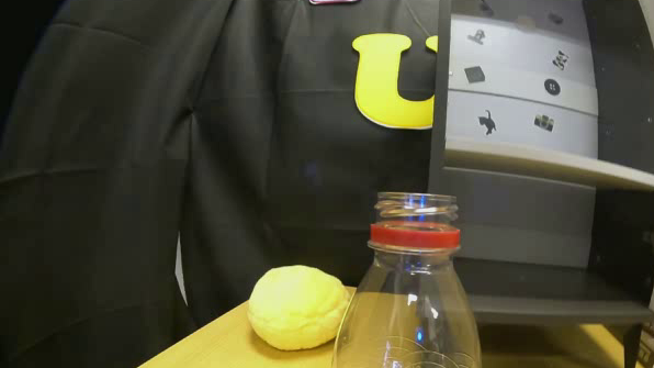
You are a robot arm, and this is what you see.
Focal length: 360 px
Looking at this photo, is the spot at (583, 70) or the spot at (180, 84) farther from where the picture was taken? spot at (180, 84)
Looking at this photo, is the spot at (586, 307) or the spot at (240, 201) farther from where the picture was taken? spot at (240, 201)
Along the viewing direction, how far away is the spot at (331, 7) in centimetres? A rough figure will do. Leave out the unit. 98
